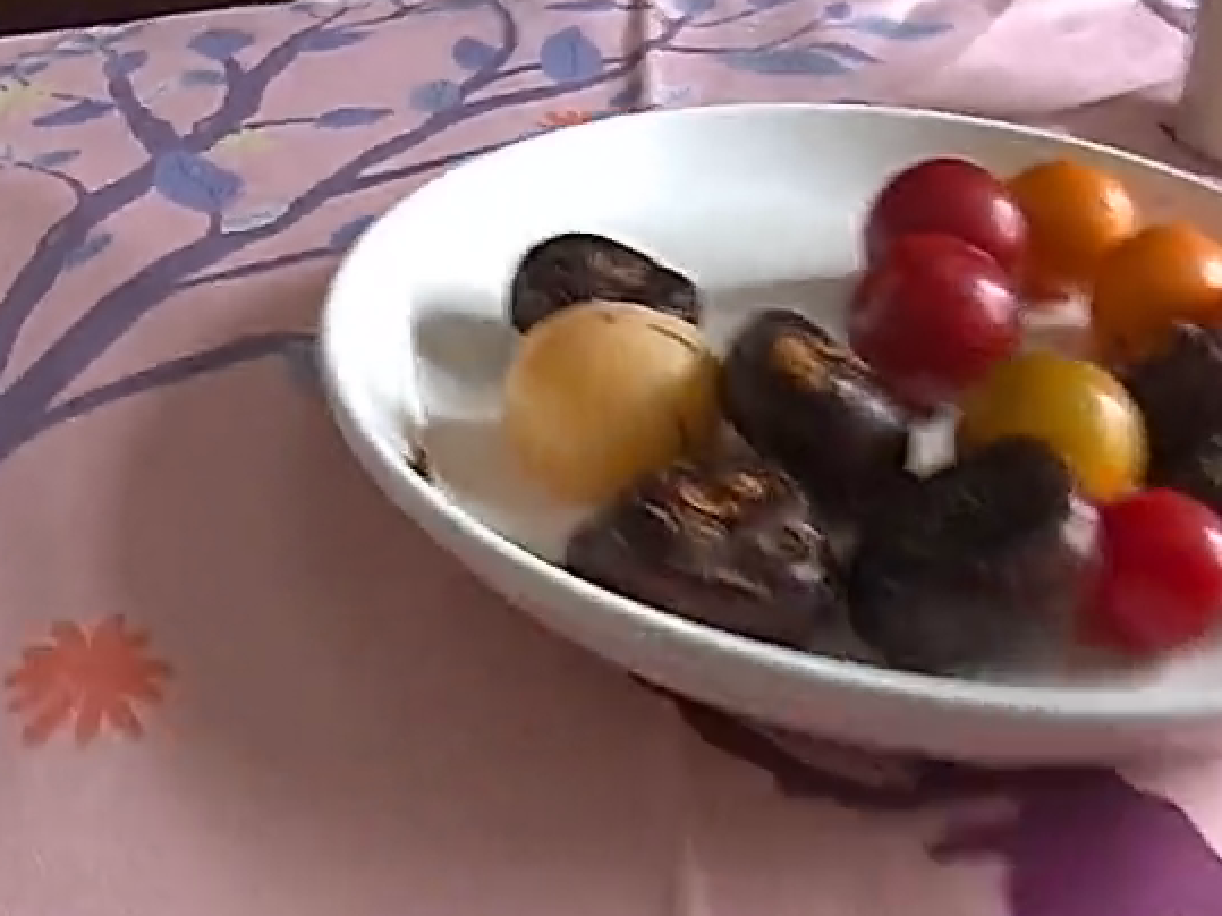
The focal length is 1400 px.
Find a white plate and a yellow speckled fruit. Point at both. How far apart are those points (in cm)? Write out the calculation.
White plate: pixel (758, 202), depth ≈ 36.7 cm
Yellow speckled fruit: pixel (606, 395), depth ≈ 25.3 cm
Offset across the image ≈ 8.4 cm
Depth offset = 36.7 − 25.3 = 11.4 cm
Straight-line distance = √(offset across the image² + depth offset²) = √(8.4² + 11.4²) = 14.2 cm
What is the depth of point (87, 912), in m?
0.200
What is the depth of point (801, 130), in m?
0.378
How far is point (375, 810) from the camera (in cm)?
21.9
